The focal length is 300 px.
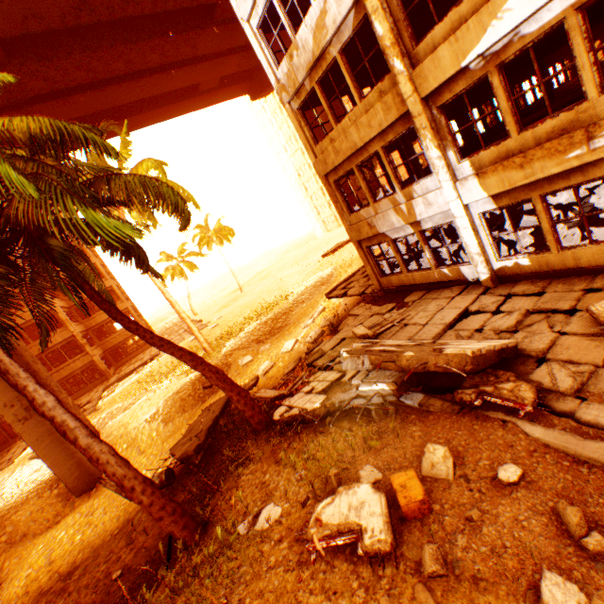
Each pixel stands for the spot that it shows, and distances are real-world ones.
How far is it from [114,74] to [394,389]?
21.4m

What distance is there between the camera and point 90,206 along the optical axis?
6.03 meters

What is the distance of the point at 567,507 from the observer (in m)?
3.18

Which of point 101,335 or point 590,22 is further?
point 101,335

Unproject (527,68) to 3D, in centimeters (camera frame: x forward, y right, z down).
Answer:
(1923, 1434, -1488)

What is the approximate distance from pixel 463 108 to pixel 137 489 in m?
21.1

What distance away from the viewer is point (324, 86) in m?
12.4

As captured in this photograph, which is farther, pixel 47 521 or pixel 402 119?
pixel 47 521

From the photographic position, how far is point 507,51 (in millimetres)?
6234

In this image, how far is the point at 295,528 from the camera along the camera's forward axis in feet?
14.6

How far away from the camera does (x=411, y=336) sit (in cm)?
897

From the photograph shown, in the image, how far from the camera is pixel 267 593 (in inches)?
147

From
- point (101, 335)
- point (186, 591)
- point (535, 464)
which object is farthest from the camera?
point (101, 335)

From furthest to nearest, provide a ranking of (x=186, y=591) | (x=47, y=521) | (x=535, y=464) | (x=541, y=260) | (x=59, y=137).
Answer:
(x=47, y=521), (x=541, y=260), (x=59, y=137), (x=186, y=591), (x=535, y=464)

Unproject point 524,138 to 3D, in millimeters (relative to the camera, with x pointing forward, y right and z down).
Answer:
(6797, 5002, -3685)

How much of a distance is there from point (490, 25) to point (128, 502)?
58.9 ft

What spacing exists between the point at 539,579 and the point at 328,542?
223 centimetres

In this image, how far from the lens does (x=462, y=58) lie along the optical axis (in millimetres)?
6762

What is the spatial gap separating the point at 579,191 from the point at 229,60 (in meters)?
22.0

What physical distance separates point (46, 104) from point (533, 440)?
2395 cm

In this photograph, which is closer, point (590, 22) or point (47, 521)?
point (47, 521)

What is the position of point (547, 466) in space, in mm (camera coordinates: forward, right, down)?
(3916, 3188, 2135)

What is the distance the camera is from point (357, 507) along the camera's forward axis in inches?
163
